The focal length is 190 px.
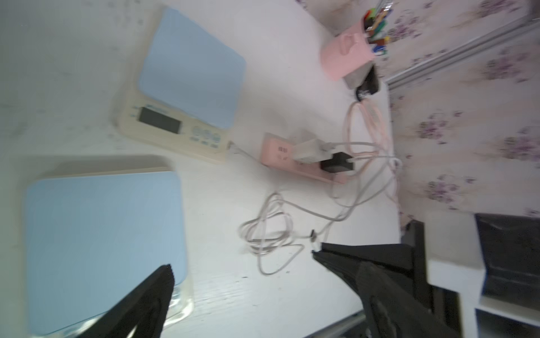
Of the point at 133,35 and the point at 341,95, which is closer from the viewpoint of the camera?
the point at 133,35

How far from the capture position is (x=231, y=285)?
0.29 meters

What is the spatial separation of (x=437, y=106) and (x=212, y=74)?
0.81 meters

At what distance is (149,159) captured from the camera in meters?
0.25

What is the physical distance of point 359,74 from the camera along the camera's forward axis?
554 mm

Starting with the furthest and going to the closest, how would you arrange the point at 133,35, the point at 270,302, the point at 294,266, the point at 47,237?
the point at 294,266
the point at 270,302
the point at 133,35
the point at 47,237

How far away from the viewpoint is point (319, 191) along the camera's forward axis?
43.4cm

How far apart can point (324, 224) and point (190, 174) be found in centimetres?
31.1

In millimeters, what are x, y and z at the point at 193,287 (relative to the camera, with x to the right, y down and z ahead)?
(-100, 154, 259)

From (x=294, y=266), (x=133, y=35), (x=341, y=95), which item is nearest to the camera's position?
(x=133, y=35)

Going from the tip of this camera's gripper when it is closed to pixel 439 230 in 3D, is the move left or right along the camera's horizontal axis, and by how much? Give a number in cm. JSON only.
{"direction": "right", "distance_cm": 9.0}

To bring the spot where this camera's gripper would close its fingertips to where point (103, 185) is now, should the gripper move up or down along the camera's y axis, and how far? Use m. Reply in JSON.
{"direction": "up", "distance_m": 0.033}

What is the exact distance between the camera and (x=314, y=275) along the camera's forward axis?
1.290ft

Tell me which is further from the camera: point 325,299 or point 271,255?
point 325,299

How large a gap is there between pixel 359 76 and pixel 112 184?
2.030 ft

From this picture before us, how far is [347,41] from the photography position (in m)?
0.44

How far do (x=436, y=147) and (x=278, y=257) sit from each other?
2.325 ft

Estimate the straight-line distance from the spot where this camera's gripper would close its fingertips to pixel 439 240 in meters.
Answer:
0.09

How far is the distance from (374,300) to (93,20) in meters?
0.37

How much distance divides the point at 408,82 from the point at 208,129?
2.815ft

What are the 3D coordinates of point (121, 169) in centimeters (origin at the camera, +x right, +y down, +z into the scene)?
(-17.6, 0.4, 22.9)

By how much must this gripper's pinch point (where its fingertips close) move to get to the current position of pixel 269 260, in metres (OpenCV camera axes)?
(0.004, 0.104, 0.237)

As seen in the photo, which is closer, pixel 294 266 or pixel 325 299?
pixel 294 266

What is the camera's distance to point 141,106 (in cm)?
23.2

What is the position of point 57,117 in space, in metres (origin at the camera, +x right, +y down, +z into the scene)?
(-0.224, -0.050, 0.202)

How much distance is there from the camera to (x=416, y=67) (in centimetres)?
72.6

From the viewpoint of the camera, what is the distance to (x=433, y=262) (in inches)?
3.67
